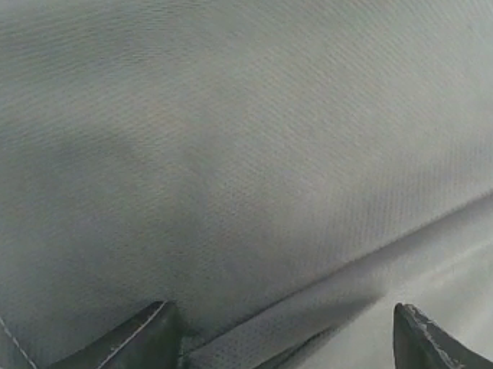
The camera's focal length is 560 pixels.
**Do you need to move left to be aligned with the grey cloth seen at 322,117?
[a] No
[b] Yes**
[a]

